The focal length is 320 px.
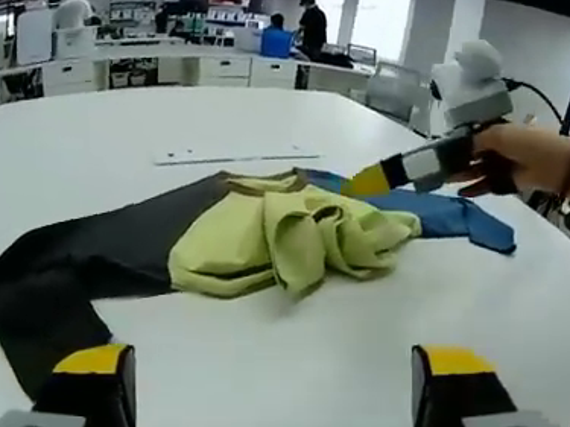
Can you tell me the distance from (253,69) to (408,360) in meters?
2.395

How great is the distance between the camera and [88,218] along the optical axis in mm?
316

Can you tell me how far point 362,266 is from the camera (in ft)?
1.054

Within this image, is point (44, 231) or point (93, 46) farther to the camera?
point (93, 46)

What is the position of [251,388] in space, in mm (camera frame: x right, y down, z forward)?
(-22, 121, 198)

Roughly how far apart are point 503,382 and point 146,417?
0.295m

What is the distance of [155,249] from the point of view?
0.970 feet

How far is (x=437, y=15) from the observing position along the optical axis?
11.456 feet

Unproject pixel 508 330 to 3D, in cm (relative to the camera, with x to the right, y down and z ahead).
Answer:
(24.4, 12.5, 26.9)

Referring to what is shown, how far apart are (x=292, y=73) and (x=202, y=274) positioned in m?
2.458

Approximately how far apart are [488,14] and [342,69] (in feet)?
12.306

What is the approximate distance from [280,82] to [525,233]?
2285 mm

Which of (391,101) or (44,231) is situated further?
(391,101)

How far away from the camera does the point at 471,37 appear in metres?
3.562

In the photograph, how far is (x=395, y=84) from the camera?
2.717m

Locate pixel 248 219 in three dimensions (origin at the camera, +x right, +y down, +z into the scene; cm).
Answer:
(-4.1, 0.7, 36.1)

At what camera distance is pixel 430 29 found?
366.4cm

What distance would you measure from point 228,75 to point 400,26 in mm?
4127

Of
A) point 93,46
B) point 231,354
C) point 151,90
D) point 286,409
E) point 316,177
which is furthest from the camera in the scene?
point 93,46

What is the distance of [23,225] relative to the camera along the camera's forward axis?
0.933 feet

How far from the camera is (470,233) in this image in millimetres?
429

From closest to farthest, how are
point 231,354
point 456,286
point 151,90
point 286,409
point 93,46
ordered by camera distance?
point 286,409
point 231,354
point 456,286
point 151,90
point 93,46

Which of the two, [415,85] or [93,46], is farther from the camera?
[415,85]
